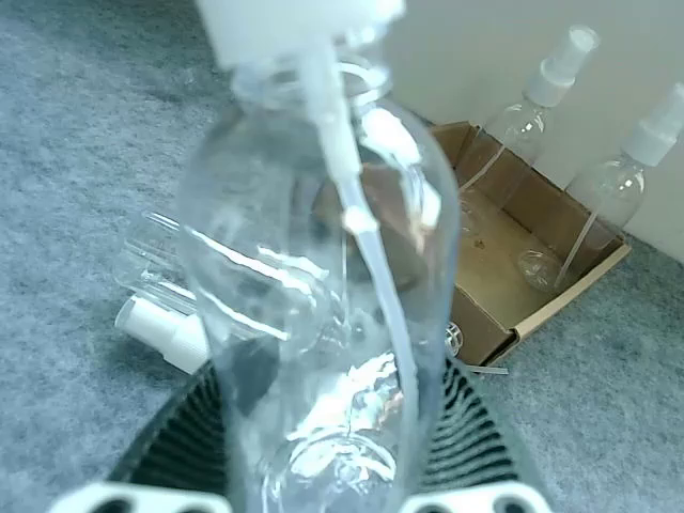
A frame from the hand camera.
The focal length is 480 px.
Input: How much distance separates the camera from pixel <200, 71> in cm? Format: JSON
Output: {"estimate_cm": 38.9}
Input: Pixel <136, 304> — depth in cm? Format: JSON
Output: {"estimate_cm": 20.4}
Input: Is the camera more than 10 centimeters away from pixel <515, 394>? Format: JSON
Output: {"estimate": true}
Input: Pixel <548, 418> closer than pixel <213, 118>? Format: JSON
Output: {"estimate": true}
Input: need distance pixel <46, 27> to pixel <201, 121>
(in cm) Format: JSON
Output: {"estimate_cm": 14.9}
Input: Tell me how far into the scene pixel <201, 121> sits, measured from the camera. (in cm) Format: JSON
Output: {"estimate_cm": 34.4}
